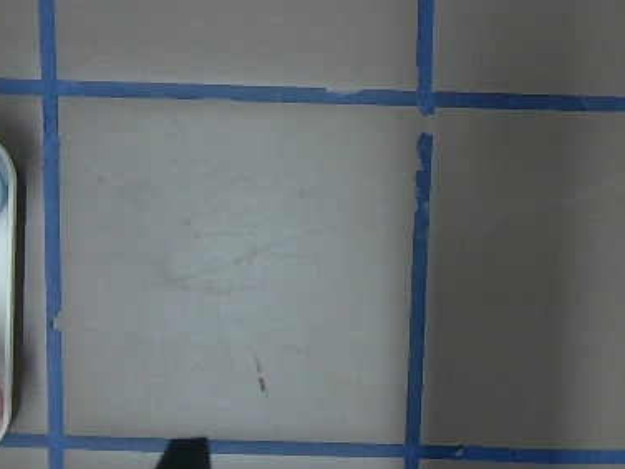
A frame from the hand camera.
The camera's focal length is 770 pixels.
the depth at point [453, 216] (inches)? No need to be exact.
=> 20 inches
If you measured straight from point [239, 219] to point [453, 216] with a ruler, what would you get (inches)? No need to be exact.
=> 6 inches
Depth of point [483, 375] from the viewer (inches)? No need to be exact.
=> 20 inches
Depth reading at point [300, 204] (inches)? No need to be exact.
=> 20 inches
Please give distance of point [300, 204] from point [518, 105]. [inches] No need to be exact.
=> 6 inches
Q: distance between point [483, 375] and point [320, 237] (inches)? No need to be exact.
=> 6 inches
